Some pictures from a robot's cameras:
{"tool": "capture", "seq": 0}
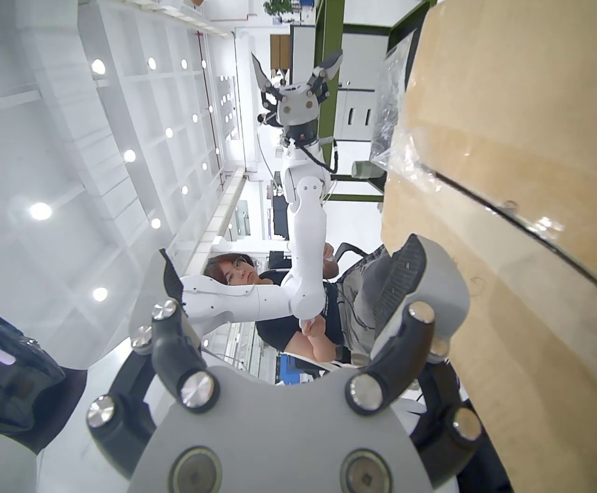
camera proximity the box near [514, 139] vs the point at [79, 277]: The box near [514, 139]
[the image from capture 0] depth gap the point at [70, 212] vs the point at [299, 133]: 3182 mm
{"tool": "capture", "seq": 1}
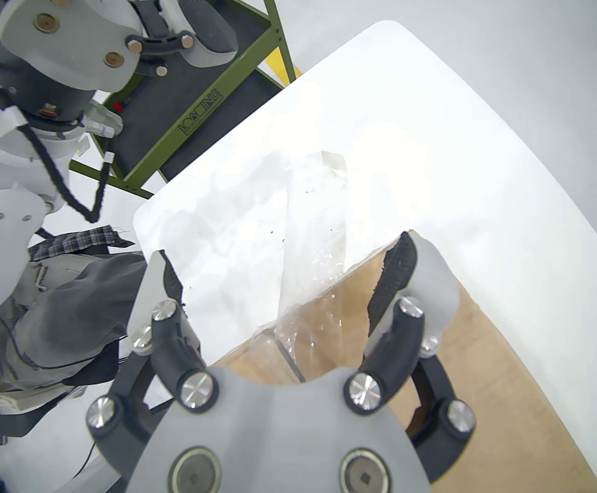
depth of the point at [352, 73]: 338 mm
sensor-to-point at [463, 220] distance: 272 mm
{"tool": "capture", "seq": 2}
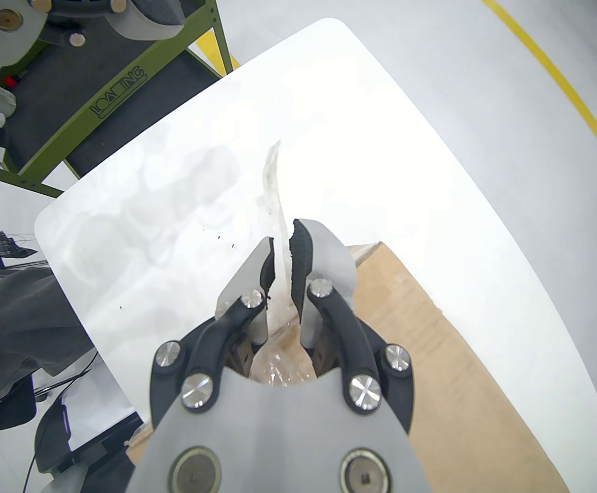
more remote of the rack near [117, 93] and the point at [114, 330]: The rack near [117, 93]
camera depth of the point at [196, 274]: 302 mm
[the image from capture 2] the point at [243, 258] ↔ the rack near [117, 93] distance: 517 mm
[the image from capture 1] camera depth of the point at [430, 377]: 71 mm
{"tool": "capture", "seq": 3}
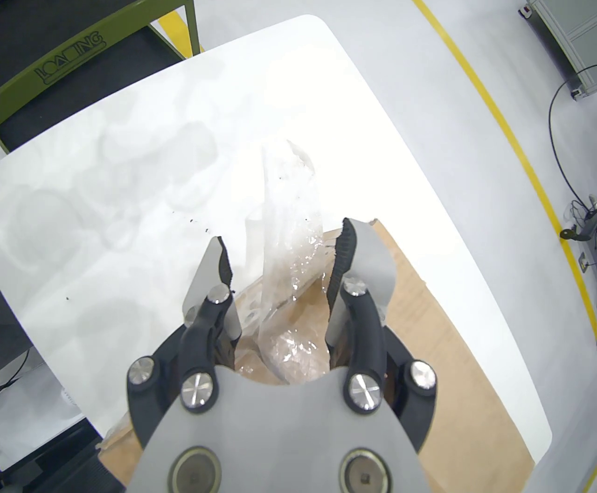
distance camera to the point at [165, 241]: 273 mm
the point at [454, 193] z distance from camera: 1146 mm
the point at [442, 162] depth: 1148 mm
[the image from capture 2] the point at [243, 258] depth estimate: 303 mm
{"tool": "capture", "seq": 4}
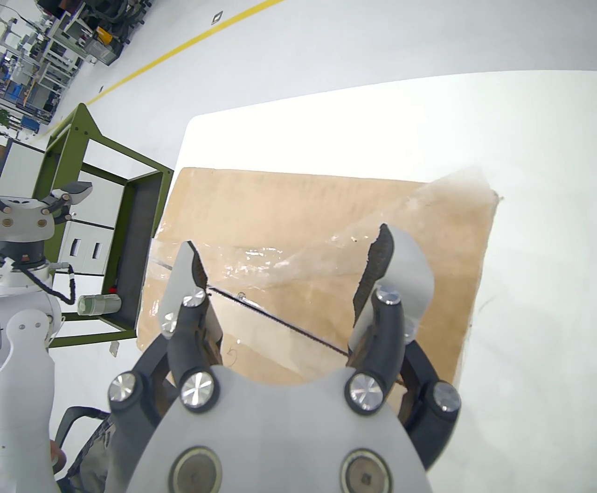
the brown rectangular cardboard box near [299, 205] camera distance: 180 mm
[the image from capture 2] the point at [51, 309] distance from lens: 355 mm
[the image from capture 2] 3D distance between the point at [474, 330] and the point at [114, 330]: 510 mm
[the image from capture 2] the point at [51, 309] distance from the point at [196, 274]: 294 mm
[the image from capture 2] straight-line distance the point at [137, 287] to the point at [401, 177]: 405 mm
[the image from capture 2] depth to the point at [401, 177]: 315 mm
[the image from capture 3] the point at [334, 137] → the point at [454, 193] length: 1162 mm
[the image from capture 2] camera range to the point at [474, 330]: 298 mm
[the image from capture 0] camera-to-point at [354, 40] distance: 1055 mm
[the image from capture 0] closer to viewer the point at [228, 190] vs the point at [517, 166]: The point at [517, 166]
